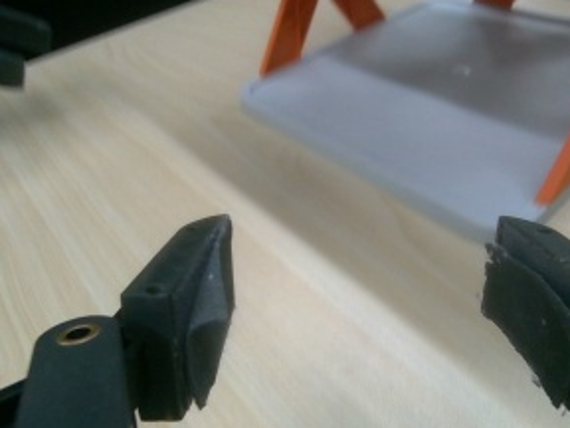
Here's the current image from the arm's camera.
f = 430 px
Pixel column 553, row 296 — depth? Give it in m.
0.071 m.
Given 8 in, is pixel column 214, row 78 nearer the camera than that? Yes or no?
No.
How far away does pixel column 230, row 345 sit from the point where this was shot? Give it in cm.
18.8 cm.
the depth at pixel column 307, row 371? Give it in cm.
17.3 cm.
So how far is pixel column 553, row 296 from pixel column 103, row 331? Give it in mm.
73 mm.
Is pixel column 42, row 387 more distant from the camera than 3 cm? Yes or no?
Yes.
